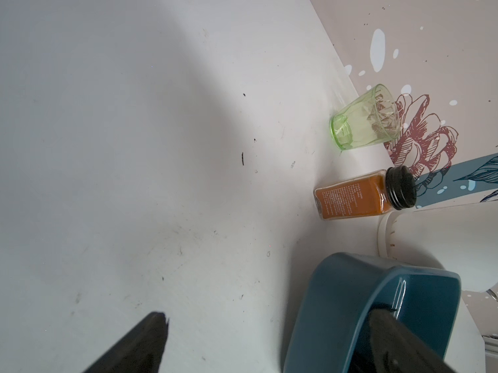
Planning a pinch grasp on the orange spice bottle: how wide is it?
4.2 centimeters.
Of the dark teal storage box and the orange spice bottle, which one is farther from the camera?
The orange spice bottle.
